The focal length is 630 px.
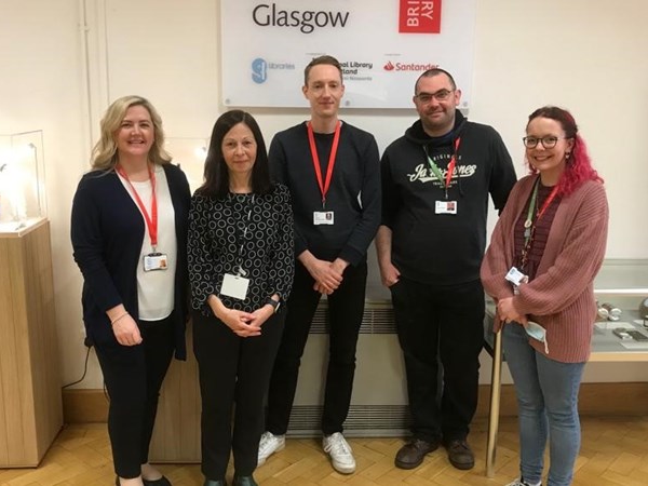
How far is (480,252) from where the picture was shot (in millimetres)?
2556

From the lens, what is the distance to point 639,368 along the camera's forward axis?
10.7ft

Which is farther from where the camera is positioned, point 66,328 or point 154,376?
point 66,328

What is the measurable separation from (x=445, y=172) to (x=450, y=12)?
2.74 feet

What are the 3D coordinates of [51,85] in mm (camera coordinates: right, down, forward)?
(-1220, -703, 2814)

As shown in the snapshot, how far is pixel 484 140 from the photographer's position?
2.53m

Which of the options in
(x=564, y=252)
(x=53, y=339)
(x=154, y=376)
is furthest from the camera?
(x=53, y=339)

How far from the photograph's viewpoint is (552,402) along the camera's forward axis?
2174 mm

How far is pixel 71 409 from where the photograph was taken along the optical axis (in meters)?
3.08

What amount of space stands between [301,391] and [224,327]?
889mm

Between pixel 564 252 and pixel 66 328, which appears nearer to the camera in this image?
pixel 564 252

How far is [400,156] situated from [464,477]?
1.38 metres

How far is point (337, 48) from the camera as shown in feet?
9.34

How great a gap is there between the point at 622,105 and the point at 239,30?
6.00 ft

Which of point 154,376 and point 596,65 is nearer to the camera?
point 154,376

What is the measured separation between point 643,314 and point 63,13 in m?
2.82

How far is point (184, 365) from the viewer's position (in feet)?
8.61

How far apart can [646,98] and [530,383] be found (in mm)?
1610

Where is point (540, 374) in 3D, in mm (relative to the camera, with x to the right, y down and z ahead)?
(746, 452, 2176)

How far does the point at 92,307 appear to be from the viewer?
2.16 m

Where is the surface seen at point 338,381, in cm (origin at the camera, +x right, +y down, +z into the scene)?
(6, 60, 274)

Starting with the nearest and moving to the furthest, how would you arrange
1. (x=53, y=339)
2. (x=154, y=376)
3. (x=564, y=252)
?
(x=564, y=252) → (x=154, y=376) → (x=53, y=339)

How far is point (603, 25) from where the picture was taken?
115 inches
